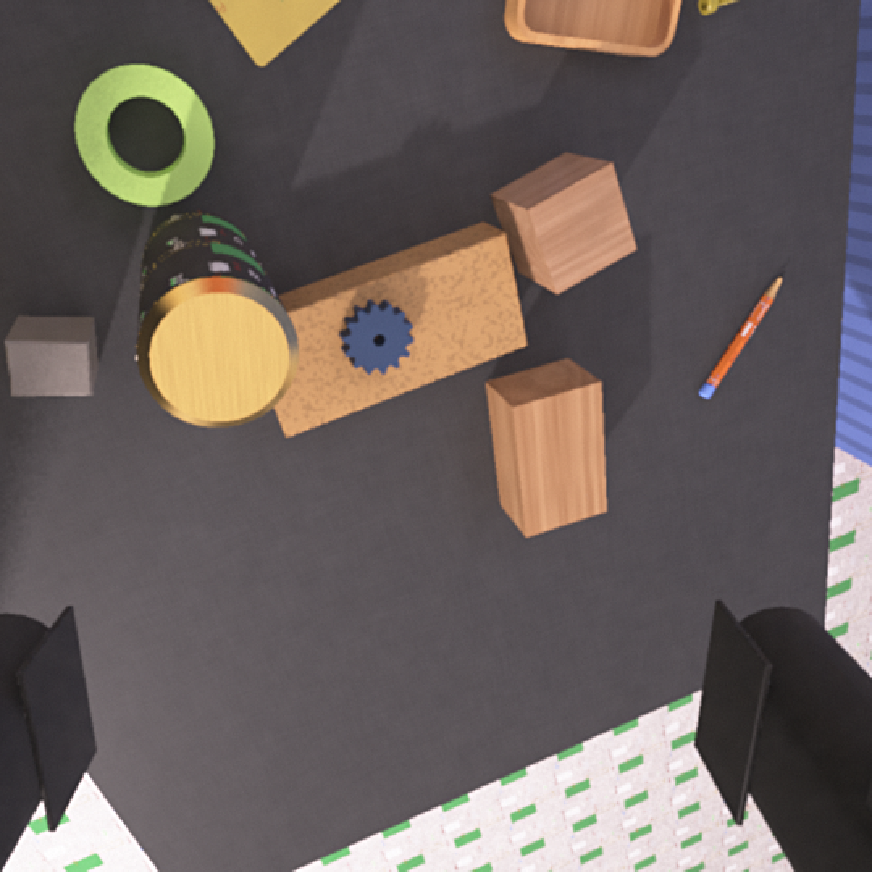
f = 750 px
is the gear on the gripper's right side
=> no
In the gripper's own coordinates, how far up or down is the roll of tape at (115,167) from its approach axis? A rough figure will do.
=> Offset is 0.07 meters up.
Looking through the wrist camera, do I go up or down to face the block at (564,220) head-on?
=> The gripper should go up.
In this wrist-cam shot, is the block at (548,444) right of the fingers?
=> yes
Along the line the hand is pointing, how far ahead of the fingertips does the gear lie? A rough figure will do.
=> The gear: 0.27 meters.
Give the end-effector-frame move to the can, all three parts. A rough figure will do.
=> 0.06 meters left, 0.02 meters up and 0.16 meters forward.
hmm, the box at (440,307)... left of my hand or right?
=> I'm going with right.
